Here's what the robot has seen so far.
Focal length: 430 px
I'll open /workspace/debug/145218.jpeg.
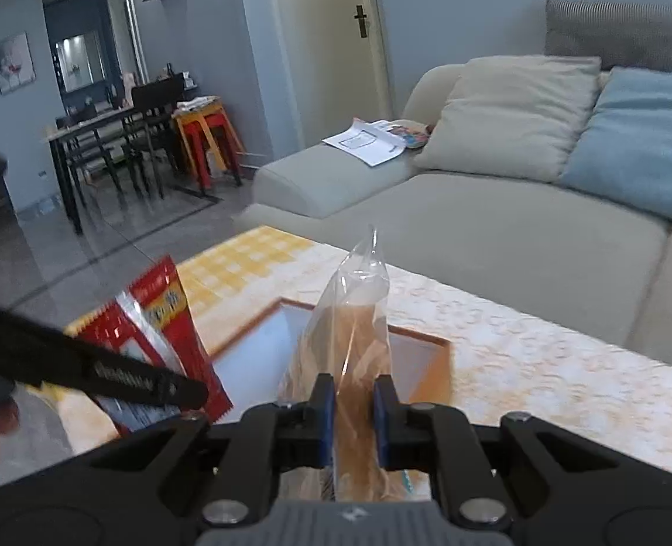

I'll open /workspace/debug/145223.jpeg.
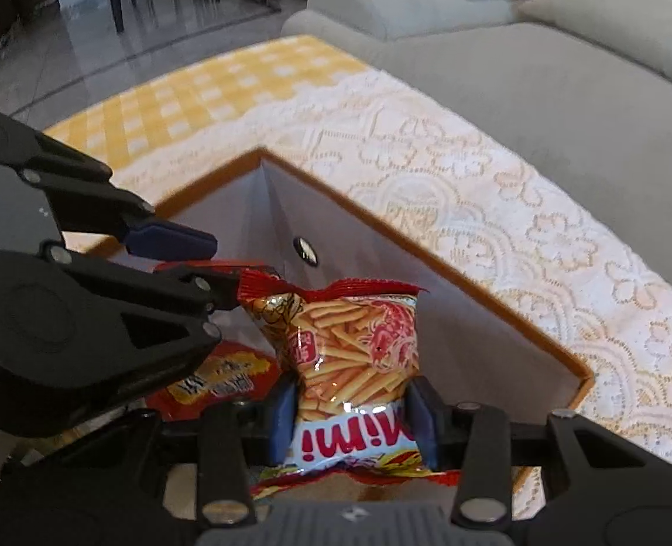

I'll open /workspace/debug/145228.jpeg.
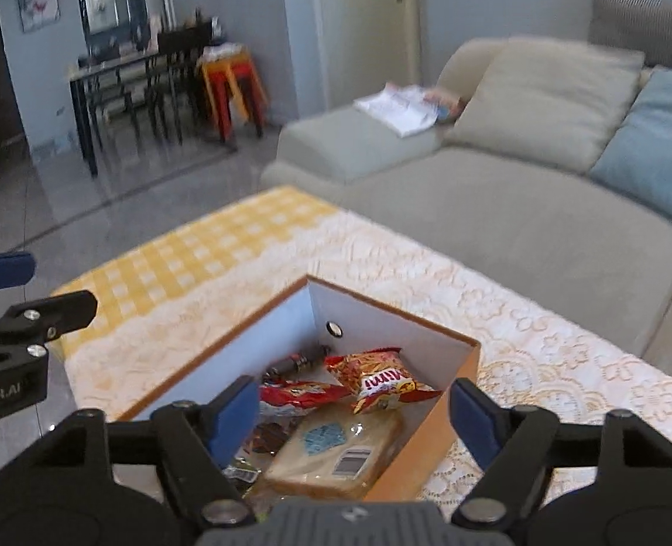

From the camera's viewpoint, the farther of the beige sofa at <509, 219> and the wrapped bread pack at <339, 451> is the beige sofa.
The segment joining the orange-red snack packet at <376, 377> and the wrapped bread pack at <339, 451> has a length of 7.6 cm.
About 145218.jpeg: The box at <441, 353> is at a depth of 37.2 cm.
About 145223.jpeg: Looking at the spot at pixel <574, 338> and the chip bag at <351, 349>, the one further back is the spot at pixel <574, 338>.
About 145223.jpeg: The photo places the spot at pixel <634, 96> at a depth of 49.8 cm.
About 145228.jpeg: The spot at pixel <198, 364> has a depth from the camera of 39.7 cm.
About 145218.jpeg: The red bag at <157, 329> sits 23.8 cm from the camera.
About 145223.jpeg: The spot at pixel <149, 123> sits 51.2 cm from the camera.
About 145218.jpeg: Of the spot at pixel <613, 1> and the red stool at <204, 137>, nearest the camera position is the spot at pixel <613, 1>.
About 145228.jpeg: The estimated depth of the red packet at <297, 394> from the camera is 39.4 cm.
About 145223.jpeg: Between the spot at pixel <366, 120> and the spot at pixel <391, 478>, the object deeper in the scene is the spot at pixel <366, 120>.
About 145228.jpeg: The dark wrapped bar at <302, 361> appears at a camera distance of 50.8 cm.
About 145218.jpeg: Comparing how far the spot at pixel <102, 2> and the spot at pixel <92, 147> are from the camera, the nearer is the spot at pixel <92, 147>.
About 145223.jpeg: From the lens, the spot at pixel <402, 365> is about 13.4 cm away.
